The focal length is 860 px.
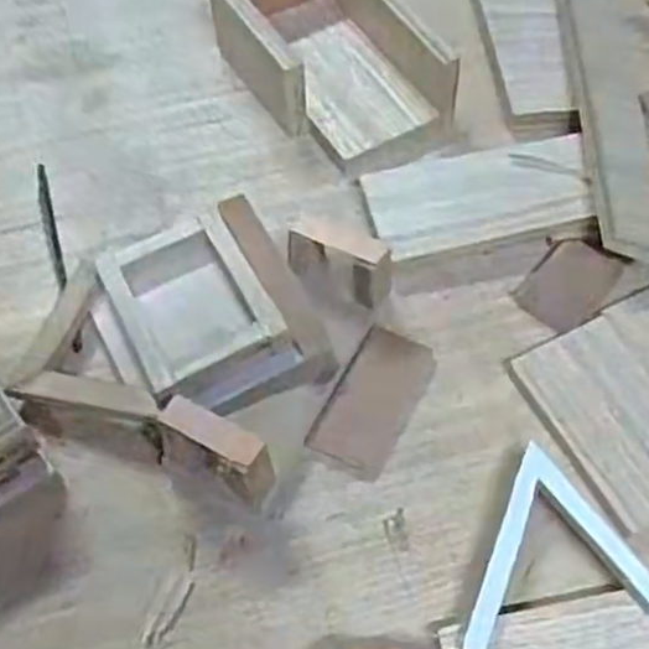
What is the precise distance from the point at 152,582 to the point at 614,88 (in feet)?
1.395

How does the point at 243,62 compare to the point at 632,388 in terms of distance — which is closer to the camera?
the point at 632,388

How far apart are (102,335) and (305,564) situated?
7.30 inches

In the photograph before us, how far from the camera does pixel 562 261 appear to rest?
55.0 centimetres

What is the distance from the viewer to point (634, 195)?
0.535m

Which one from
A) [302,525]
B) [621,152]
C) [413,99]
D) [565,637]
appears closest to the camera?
[565,637]

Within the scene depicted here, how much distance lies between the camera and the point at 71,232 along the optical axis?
1.905ft

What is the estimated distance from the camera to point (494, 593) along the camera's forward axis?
42.1 cm

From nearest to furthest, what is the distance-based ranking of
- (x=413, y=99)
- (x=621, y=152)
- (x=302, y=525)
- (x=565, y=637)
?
(x=565, y=637)
(x=302, y=525)
(x=621, y=152)
(x=413, y=99)

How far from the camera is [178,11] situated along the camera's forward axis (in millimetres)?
699

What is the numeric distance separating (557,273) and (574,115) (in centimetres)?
12.8

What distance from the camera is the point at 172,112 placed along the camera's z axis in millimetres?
647

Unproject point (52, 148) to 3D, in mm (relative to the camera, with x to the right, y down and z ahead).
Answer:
(-189, -122, 625)

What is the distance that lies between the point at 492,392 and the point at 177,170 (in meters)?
0.270

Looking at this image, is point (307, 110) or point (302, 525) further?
point (307, 110)

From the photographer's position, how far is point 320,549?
462 millimetres

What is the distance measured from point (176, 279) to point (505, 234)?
0.212 meters

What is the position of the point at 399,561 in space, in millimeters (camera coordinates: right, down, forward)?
(41, 128, 459)

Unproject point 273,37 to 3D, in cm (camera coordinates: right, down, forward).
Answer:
(-3.4, -19.2, 59.9)

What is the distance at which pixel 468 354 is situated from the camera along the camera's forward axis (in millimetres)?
525

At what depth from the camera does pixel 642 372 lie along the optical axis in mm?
502

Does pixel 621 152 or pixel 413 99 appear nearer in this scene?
pixel 621 152

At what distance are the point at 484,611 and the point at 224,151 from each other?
0.366 metres
